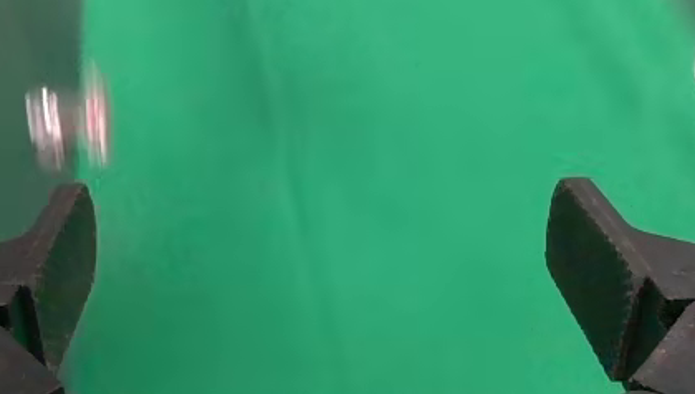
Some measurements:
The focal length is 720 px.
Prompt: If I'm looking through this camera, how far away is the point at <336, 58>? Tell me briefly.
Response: Looks like 0.581 m.

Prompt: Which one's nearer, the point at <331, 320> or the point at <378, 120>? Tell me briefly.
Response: Closer: the point at <331, 320>

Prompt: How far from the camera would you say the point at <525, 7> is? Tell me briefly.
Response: 0.629 m from the camera.

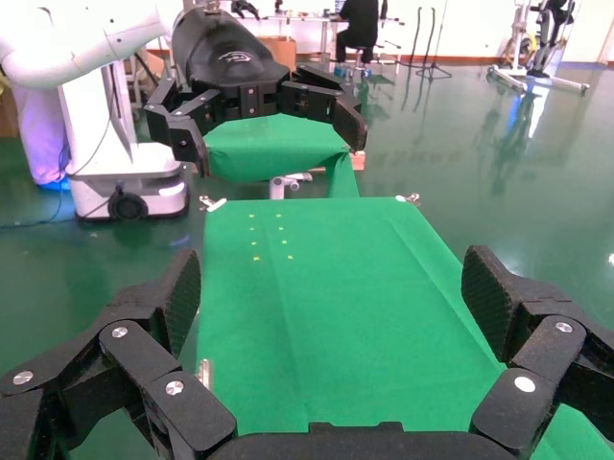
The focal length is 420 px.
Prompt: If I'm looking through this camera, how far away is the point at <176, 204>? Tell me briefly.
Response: Looks like 1.866 m.

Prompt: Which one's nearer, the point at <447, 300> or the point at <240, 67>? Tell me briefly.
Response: Closer: the point at <240, 67>

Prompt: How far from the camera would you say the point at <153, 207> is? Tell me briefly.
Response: 1.848 m from the camera.

